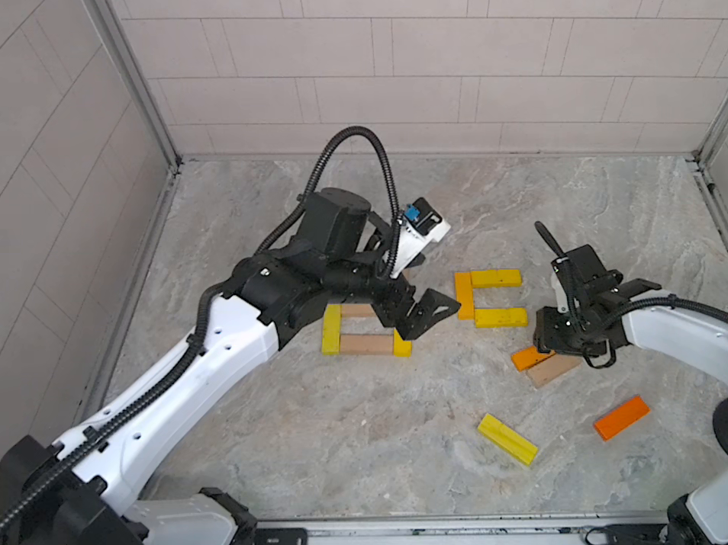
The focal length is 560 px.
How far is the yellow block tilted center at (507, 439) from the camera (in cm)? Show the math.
Endpoints: (479, 420), (535, 458)
True size ~ 9.5 cm
Size in pixels = sqrt((535 - 479)**2 + (458 - 420)**2) = 68 px
Depth = focal length * true size / size in pixels = 560 * 9.5 / 68 = 78.2 cm
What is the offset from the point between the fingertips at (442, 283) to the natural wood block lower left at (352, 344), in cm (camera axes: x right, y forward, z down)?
-14.0, 21.3, 13.2
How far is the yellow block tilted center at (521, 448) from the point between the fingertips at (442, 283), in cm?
29.4
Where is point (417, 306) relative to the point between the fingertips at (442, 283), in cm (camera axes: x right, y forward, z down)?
-3.3, -9.1, 1.3
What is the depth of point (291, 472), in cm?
81.8
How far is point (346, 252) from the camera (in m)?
0.590
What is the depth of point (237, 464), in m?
0.823
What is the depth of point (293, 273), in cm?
55.3
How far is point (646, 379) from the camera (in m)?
0.907
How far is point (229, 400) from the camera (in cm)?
88.8
